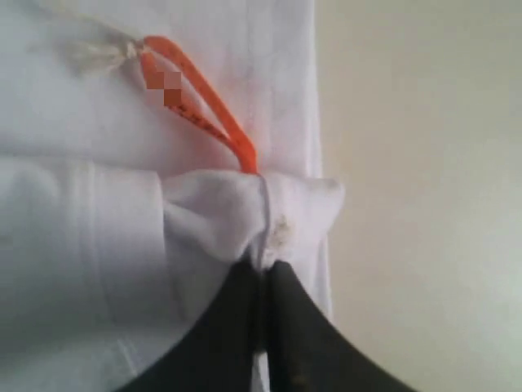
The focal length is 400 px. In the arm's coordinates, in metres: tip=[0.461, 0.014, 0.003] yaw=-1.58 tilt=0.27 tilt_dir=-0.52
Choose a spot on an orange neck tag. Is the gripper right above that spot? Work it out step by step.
Orange neck tag: at (205, 101)
Spot straight below the gripper: (250, 266)
Error right in the picture ≈ -0.016 m
Error up in the picture ≈ 0.056 m
Picture right, in the arm's axes = (cos(yaw), sin(yaw)) = (cos(-1.58), sin(-1.58)) = (-0.009, -1.000)
Picture up, in the arm's axes = (-sin(yaw), cos(yaw)) = (1.000, -0.009)
Move = error right × picture right + error up × picture up = -0.016 × (-0.009, -1.000) + 0.056 × (1.000, -0.009) = (0.056, 0.015) m
Goal = tip + move = (0.461, 0.014) + (0.056, 0.015) = (0.517, 0.029) m
Length of the move = √(0.056² + 0.015²) = 0.058 m
Lined up (within 0.02 m)? 0.058 ≥ 0.02, so no
